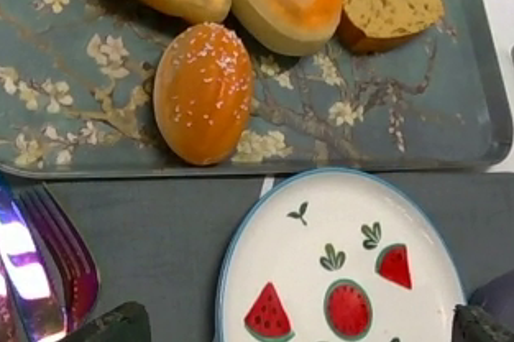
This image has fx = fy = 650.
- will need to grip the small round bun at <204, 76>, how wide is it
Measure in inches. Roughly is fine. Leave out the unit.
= 2
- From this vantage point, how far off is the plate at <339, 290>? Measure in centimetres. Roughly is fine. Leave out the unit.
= 42
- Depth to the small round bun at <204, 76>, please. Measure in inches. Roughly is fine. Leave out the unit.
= 14
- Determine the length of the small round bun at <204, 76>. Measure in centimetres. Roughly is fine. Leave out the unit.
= 8
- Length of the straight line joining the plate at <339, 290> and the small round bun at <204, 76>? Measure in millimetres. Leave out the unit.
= 160
